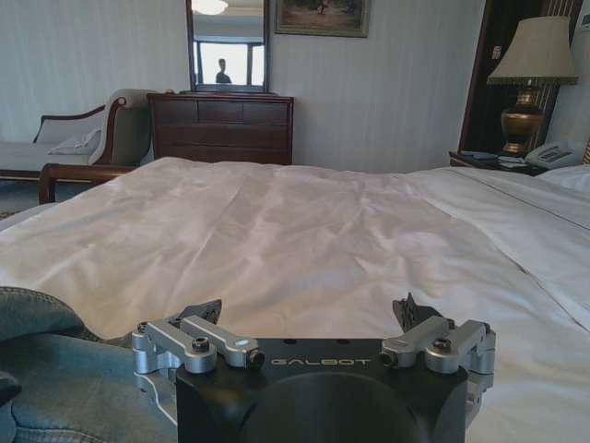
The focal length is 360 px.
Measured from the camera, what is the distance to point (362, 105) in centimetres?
331.2

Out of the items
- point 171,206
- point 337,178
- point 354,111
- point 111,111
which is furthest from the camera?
point 354,111

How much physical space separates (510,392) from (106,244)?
0.682 meters

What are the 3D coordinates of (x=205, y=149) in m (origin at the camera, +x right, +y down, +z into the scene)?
(-0.704, -0.605, 2.968)

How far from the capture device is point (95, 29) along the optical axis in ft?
10.263

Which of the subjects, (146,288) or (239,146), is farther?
(239,146)

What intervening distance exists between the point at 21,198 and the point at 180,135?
1418mm

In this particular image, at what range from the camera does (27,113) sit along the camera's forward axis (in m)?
3.374

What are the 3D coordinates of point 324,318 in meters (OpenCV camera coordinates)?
(0.047, 0.134, 0.508)

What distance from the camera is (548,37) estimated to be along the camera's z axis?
72.09 inches

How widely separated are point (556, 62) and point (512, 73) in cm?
19.4

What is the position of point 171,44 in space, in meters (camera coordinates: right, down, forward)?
(-1.047, -1.576, 3.159)

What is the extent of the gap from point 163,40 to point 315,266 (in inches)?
127.53

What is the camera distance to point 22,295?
0.338 metres

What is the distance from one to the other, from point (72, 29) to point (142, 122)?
108.6 centimetres

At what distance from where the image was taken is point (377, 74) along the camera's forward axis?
10.569ft

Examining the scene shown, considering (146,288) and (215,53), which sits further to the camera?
(215,53)

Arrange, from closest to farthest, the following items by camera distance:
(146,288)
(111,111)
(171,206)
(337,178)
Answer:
(146,288) → (171,206) → (337,178) → (111,111)

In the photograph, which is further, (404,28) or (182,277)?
(404,28)

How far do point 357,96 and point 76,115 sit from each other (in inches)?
101.74

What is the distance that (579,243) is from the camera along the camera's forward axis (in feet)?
2.135

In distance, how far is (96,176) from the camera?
1.527 meters

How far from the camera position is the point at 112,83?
10.747ft
